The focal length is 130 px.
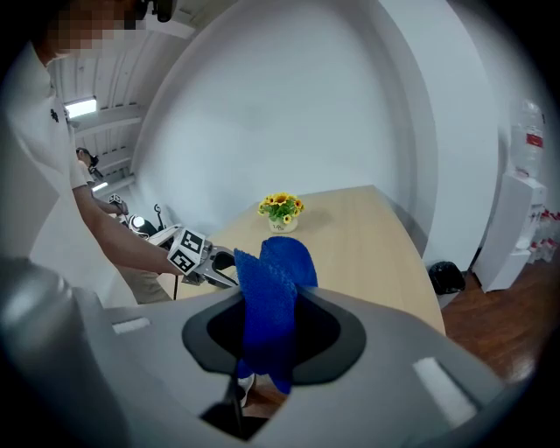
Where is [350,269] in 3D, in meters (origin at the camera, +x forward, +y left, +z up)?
(0.314, -0.187, -0.122)

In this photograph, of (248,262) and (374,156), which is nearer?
(248,262)

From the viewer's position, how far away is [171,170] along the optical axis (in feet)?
5.51

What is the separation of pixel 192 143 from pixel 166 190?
135.0cm

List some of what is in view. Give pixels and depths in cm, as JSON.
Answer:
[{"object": "folded blue terry cloth", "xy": [272, 288], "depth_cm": 8.6}]

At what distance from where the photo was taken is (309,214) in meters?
0.67

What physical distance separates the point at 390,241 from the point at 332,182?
65.4 cm

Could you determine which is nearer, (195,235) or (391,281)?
(391,281)

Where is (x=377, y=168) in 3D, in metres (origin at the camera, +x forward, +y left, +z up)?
(0.719, -0.645, 0.357)

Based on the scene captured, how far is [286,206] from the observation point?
511mm

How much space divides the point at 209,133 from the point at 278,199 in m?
1.24

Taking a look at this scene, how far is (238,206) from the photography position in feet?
4.61

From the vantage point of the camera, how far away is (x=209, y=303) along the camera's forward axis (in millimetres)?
68

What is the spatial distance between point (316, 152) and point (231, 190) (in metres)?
0.93

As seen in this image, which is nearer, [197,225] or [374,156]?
[374,156]

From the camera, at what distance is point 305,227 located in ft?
1.87

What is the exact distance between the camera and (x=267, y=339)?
0.08 m

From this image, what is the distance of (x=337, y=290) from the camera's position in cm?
27.5
